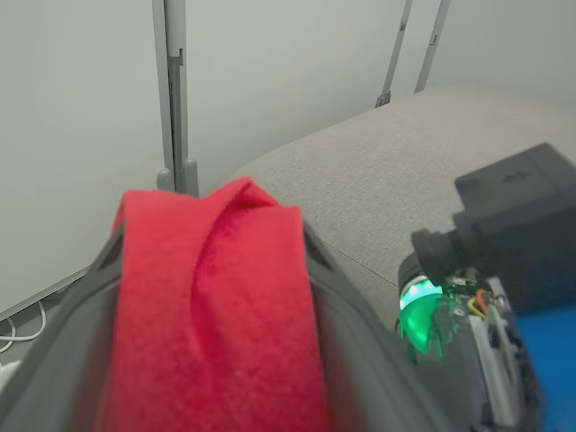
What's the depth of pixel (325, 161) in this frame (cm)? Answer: 62.0 cm
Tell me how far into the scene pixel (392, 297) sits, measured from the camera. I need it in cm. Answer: 43.0 cm
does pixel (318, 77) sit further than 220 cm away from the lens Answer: nope
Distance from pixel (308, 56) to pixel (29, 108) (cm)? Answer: 78.6 cm
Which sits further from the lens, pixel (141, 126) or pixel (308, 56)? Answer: pixel (308, 56)
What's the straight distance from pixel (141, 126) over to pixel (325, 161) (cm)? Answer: 38.1 cm
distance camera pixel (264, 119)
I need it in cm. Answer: 100.8 cm
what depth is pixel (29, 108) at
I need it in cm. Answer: 49.0 cm
